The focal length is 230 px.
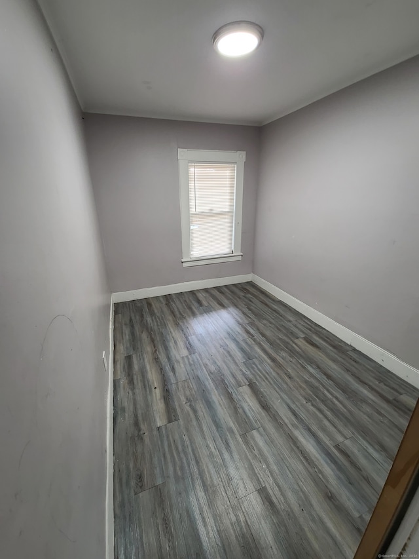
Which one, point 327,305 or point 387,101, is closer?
point 387,101

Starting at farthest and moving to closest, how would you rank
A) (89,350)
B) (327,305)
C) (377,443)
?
(327,305)
(377,443)
(89,350)

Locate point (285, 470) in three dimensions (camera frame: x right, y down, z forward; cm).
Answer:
(44, 110, 133)

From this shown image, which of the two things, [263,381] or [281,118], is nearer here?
[263,381]

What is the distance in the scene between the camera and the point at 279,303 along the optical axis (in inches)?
129

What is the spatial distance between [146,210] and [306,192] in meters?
1.99

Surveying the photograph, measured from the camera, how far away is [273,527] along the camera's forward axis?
1110mm

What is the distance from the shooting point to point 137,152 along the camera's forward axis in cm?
282

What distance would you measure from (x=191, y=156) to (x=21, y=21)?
2.38m

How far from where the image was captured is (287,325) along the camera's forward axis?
2750 mm

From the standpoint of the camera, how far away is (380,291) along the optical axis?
6.78 ft

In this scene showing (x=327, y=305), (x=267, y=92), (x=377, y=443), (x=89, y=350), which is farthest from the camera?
(x=327, y=305)

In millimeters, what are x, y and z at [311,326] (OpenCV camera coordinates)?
(1196, 554, 2719)

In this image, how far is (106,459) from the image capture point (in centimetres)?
128

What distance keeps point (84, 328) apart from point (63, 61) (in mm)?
1766

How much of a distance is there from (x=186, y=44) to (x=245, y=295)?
109 inches

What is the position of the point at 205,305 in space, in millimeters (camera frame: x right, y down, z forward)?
(-59, 364, 3219)

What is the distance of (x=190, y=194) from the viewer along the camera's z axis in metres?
3.21

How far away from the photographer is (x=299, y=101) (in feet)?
7.88

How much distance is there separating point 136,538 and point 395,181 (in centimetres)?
280

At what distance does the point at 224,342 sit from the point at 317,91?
2590mm

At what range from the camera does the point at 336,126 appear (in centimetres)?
221

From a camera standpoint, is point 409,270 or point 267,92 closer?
point 409,270
